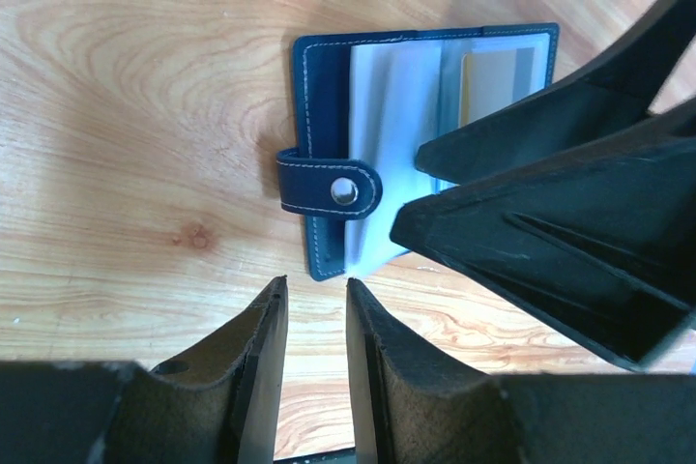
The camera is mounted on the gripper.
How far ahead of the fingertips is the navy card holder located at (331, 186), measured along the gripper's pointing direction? 3cm
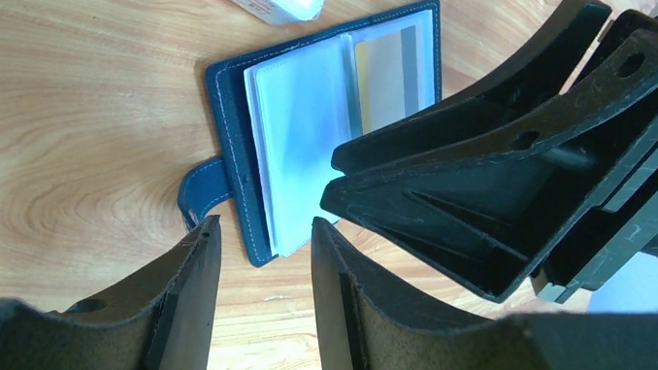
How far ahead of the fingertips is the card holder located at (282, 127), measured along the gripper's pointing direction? 6cm
